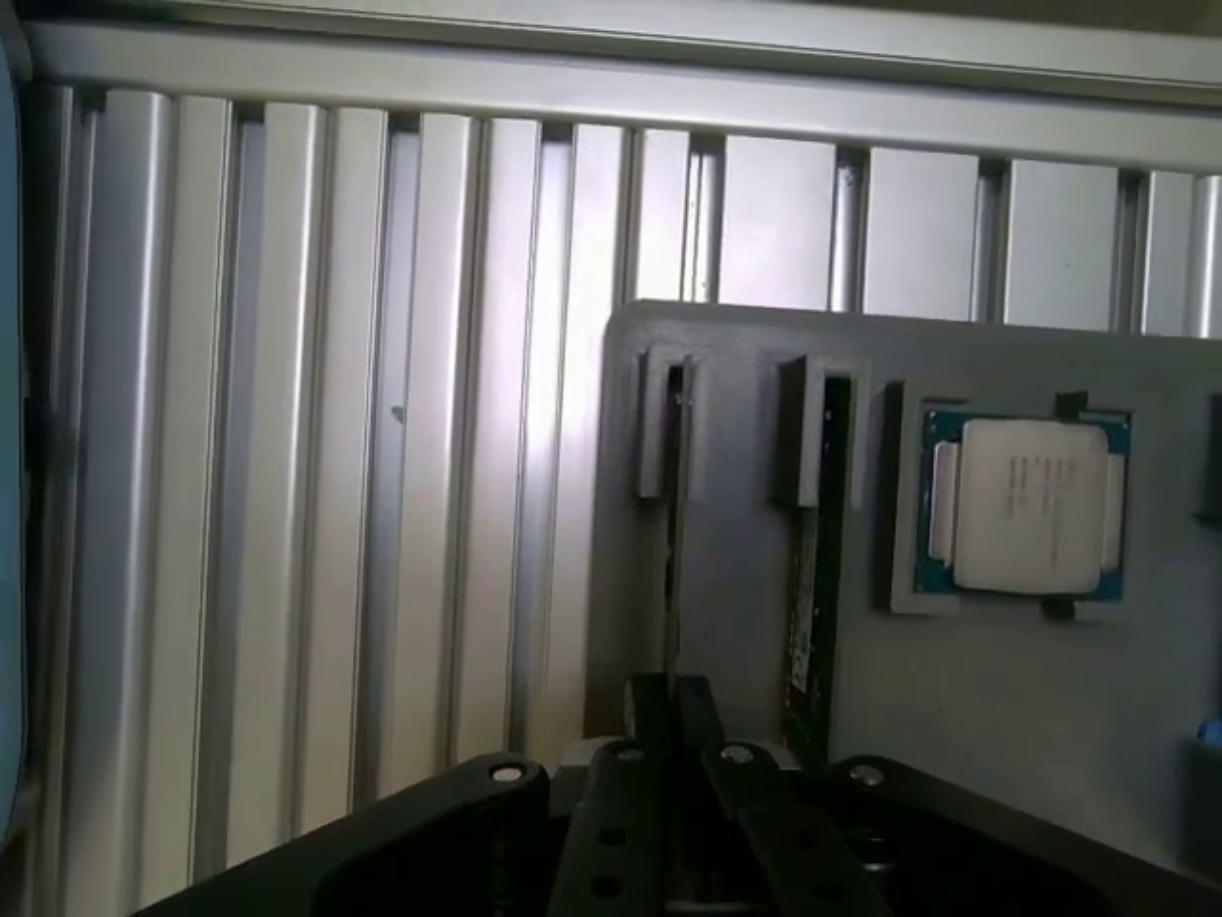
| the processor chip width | 2.0 inches. |
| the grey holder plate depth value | 7.6 inches. |
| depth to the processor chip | 7.2 inches. |
